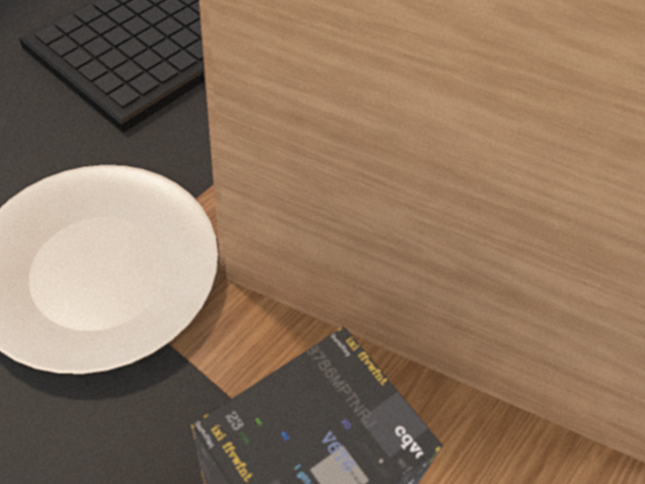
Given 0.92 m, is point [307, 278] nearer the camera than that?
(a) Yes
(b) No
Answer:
(a)
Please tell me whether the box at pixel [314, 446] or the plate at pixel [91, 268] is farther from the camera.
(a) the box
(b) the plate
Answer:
(b)
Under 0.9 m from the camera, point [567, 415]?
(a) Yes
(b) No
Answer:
(a)
